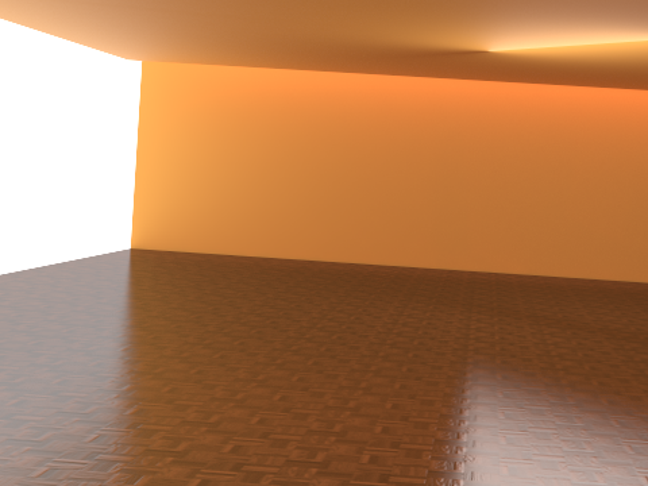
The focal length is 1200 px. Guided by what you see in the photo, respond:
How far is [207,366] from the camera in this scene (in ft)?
16.9

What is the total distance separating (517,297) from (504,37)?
7.81 ft

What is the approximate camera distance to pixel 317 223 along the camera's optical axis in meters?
11.1

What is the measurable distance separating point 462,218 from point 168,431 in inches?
286

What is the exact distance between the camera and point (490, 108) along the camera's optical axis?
426 inches

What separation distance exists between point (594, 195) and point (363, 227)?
2134 mm

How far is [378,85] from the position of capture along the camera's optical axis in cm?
1095

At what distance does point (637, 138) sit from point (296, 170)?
3143mm

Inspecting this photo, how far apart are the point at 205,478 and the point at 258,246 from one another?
7.86 meters

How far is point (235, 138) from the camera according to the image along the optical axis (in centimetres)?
1116

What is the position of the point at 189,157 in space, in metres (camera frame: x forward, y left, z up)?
(11.22, 1.24, 0.80)

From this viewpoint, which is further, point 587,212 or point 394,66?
point 587,212

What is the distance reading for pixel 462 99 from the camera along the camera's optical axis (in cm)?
1086

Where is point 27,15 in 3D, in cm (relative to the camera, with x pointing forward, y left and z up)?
(772, 188, 145)

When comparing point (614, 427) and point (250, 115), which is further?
point (250, 115)

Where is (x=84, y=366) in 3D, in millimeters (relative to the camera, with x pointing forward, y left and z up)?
(5004, 968, -498)

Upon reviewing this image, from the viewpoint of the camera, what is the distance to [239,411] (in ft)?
14.0

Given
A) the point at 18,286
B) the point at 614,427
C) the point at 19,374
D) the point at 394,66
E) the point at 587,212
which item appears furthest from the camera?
the point at 587,212

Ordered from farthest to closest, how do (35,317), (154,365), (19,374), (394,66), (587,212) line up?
1. (587,212)
2. (394,66)
3. (35,317)
4. (154,365)
5. (19,374)

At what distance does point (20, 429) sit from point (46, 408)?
13.2 inches

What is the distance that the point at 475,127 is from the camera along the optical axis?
10.9m

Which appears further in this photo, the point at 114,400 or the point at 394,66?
the point at 394,66

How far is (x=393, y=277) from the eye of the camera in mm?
9846
